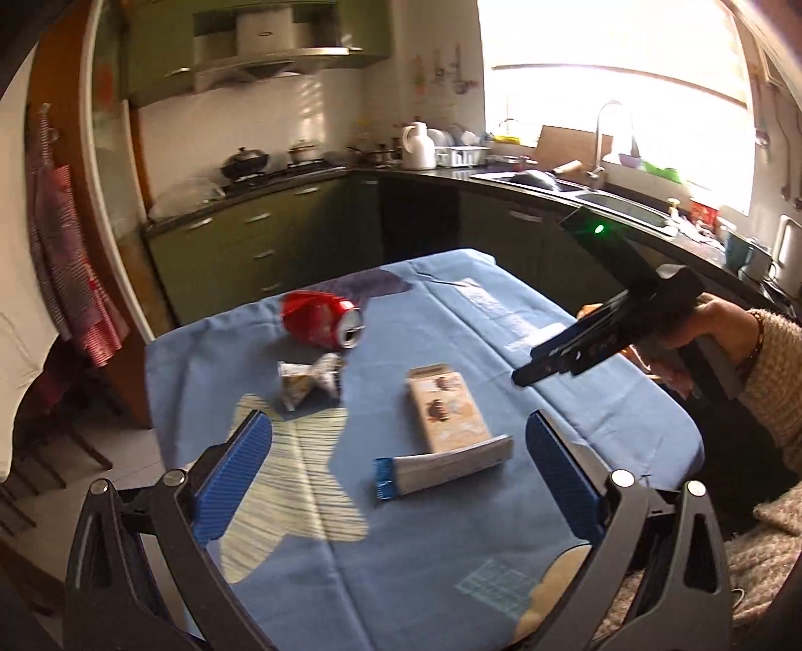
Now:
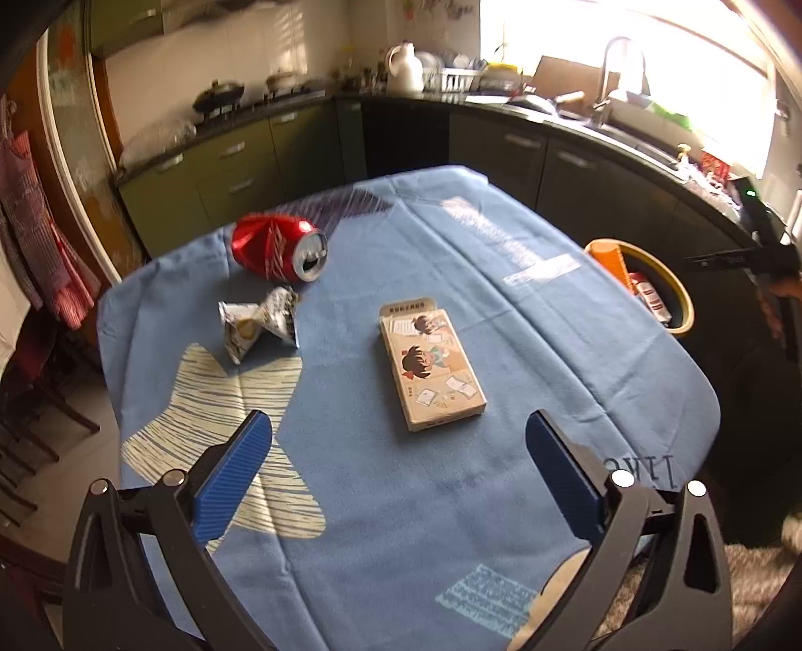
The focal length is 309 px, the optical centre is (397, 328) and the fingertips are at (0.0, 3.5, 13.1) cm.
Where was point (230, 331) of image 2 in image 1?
[286, 384]
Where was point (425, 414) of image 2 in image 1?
[444, 448]
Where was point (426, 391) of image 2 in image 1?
[445, 431]
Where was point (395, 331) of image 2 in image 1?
[420, 388]
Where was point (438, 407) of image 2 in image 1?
[454, 442]
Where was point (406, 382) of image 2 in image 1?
[430, 425]
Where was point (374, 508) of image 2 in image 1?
[405, 518]
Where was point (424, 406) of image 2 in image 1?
[444, 441]
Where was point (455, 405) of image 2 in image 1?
[468, 441]
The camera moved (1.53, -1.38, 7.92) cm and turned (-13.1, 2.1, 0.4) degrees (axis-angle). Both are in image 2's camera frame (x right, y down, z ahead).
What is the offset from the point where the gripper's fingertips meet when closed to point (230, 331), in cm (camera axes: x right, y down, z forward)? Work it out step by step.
Same point in image 1: (286, 384)
Lens distortion: too large to triangulate
Depth by eye ~ 25.3 cm
Right of the camera ~ -15.3 cm
Down from the camera ~ 0.2 cm
From the fingertips = (right, down, depth) - fingertips = (-15.3, 0.2, 25.3) - (0.0, 3.5, 13.1) = (-15.3, -3.3, 12.2) cm
Between the fingers? no
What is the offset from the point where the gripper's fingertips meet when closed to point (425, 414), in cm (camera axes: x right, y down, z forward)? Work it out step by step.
Same point in image 1: (444, 448)
Lens distortion: too large to triangulate
Depth by eye ~ 20.9 cm
Right of the camera ~ 1.9 cm
Down from the camera ~ 6.0 cm
From the fingertips = (right, down, depth) - fingertips = (1.9, 6.0, 20.9) - (0.0, 3.5, 13.1) = (1.9, 2.5, 7.8) cm
Between the fingers? no
